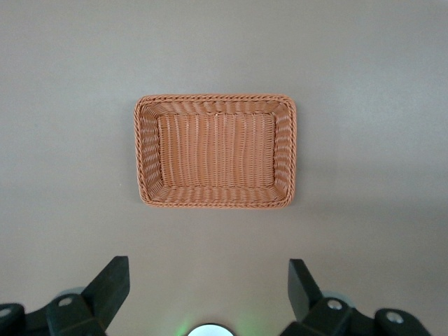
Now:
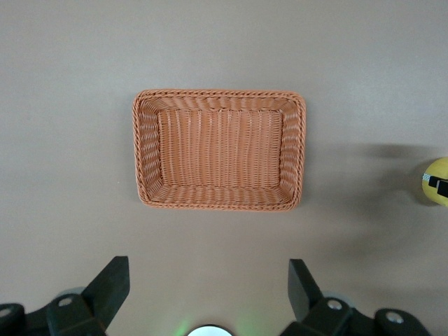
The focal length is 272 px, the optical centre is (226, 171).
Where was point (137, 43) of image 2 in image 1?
[138, 52]
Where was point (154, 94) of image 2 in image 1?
[154, 99]
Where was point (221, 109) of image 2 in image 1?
[217, 113]
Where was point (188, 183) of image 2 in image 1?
[187, 184]
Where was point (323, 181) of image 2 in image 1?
[316, 180]
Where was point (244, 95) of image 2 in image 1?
[238, 99]
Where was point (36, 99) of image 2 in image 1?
[42, 107]
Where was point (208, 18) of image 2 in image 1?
[204, 29]
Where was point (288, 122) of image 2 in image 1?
[280, 124]
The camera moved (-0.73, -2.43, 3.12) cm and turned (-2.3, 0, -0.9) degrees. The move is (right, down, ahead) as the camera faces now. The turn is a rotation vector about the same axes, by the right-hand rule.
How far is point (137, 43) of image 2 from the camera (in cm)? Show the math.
In image 1: (138, 52)
Lens distortion: small
With the camera's turn undone = (138, 52) rotated by (2.3, 0, 0.9) degrees = (138, 37)
Parallax in y = 37 - 43 = -6 px, too small to triangulate
Depth by eye ≈ 57.1 cm
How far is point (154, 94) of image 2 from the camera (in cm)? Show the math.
In image 1: (154, 99)
Lens distortion: small
With the camera's turn undone = (154, 99) rotated by (2.3, 0, 0.9) degrees = (154, 86)
Parallax in y = 86 - 94 = -8 px, too small to triangulate
Depth by eye ≈ 54.3 cm
